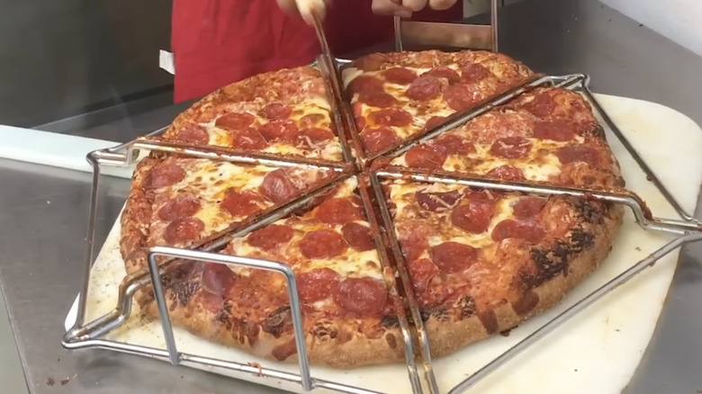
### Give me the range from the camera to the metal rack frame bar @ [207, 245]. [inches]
The depth is 40.7 in.

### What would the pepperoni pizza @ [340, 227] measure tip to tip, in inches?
It's 16.8 in long.

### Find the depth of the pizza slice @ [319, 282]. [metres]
Maybe 1.006 m.

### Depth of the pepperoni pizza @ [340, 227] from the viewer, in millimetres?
Roughly 1073 mm.

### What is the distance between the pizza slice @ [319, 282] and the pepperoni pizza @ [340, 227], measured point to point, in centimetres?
Just about 8.1 cm.

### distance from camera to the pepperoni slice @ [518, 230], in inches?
It's about 40.8 in away.

